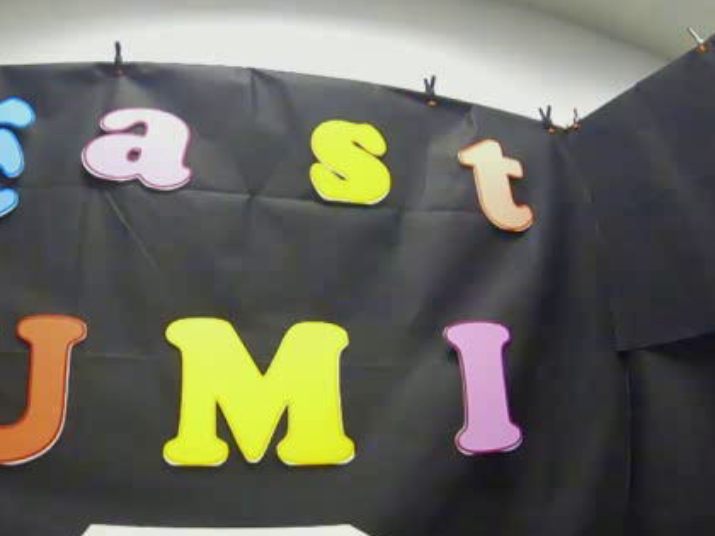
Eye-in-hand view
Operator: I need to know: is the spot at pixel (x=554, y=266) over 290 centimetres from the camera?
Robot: no
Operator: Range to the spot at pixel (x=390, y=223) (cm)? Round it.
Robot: 116 centimetres
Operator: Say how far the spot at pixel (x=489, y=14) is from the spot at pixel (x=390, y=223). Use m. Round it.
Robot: 1.18 metres
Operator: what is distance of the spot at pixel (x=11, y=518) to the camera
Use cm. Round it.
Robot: 64 centimetres
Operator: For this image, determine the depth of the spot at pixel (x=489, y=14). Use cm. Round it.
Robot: 173 centimetres
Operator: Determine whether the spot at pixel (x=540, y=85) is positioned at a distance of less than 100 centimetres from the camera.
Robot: no
